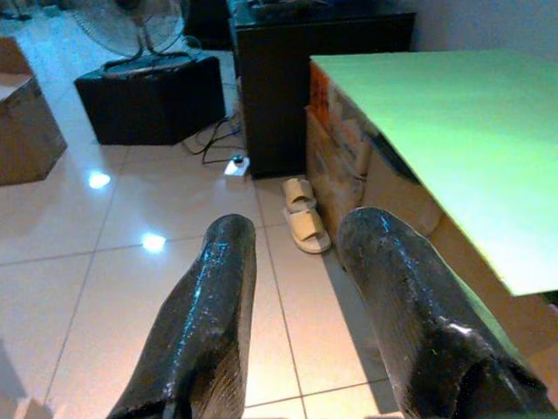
What's the distance to the surface at (x=377, y=97) from the camera position, in metres? Reply in plain English.

The surface at (x=377, y=97) sits about 0.519 m away.

what depth is the surface at (x=334, y=263) at
I need it in metres. Reply in plain English.

Estimated at 0.994 m.

What's the camera depth reading for the surface at (x=364, y=140), in metres? Reply in plain English.

Roughly 0.756 m from the viewpoint.

Range to the surface at (x=74, y=395), in metres? Reply in plain English.

About 0.744 m from the camera.

